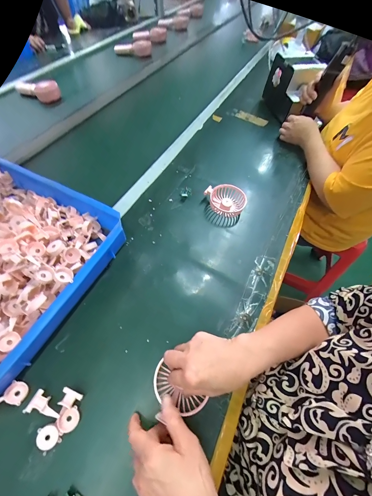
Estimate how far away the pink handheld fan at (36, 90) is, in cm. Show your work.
Edges: (17, 92), (60, 89)
True size ≈ 16.1 cm
Size in pixels = √((60 - 17)² + (92 - 89)²) = 43 px
Focal length ≈ 220 px
Depth = focal length · true size / size in pixels = 220 · 16.1 / 43 = 82.4 cm
